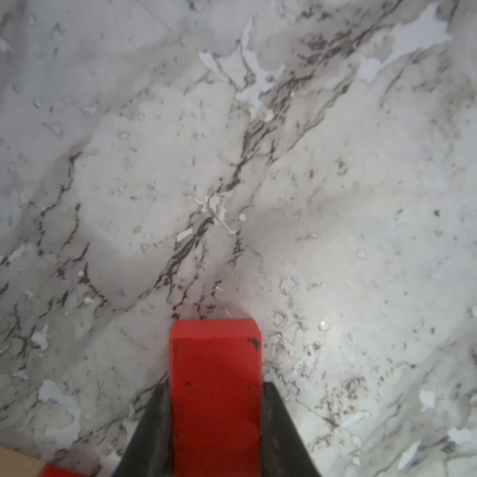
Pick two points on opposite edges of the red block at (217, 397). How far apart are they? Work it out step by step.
True span ≈ 2.7 cm
Opposite edges: (170, 397), (260, 397)
Span in pixels = 260 - 170 = 90 px
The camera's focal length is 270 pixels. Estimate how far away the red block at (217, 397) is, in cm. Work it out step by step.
Distance = focal length · true span / span in pixels = 270 · 2.7 / 90 = 8.1 cm
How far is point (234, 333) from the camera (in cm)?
8.2
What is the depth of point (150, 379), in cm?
9.9
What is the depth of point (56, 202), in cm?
9.4
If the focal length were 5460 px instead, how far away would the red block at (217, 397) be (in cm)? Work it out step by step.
Distance = focal length · true span / span in pixels = 5460 · 2.7 / 90 = 163.8 cm
